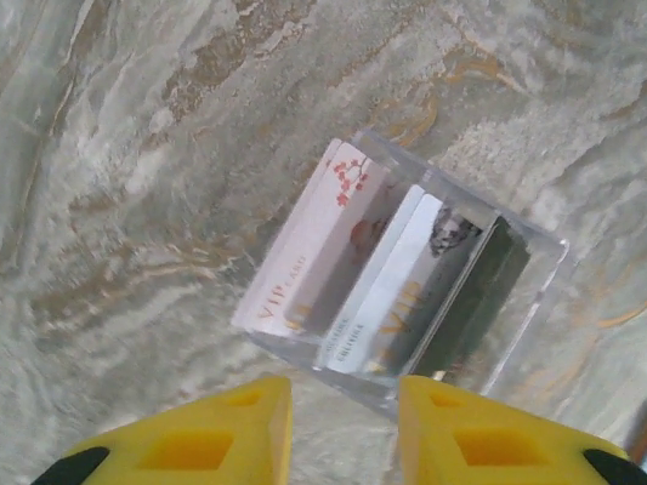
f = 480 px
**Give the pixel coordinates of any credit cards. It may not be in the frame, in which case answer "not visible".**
column 386, row 278

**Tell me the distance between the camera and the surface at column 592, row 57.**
0.236 m

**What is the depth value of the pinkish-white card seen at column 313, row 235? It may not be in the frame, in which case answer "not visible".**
0.199 m

